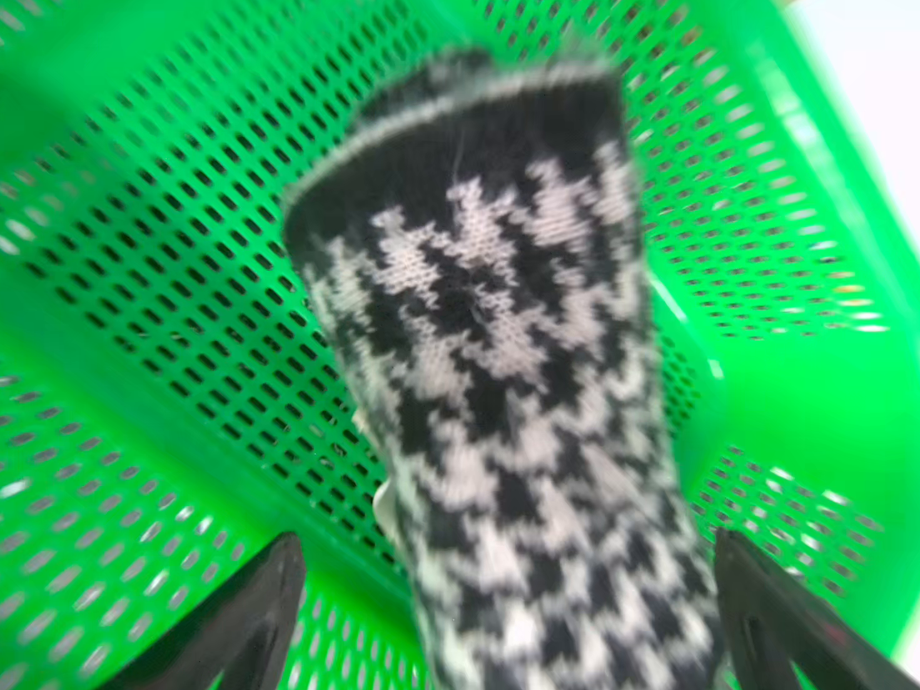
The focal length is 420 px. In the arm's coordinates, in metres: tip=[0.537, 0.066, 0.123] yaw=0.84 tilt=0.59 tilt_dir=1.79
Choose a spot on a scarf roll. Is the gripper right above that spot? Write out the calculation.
Scarf roll: pixel (496, 341)
Going straight down, the gripper lands at: (488, 520)
Error right in the image ≈ 0.000 m
Error up in the image ≈ 0.045 m
Image right, in the arm's axes = (cos(yaw), sin(yaw)) = (cos(0.84), sin(0.84)) = (0.667, 0.745)
Image up, in the arm's axes = (-sin(yaw), cos(yaw)) = (-0.745, 0.667)
Move = error right × image right + error up × image up = 0.000 × (0.667, 0.745) + 0.045 × (-0.745, 0.667) = (-0.034, 0.030) m
New position = tip + move = (0.537, 0.066) + (-0.034, 0.030) = (0.503, 0.096) m
Length of the move = √((-0.034)² + 0.030²) = 0.045 m
Lined up (within 0.02 m)? 0.045 ≥ 0.02, so no
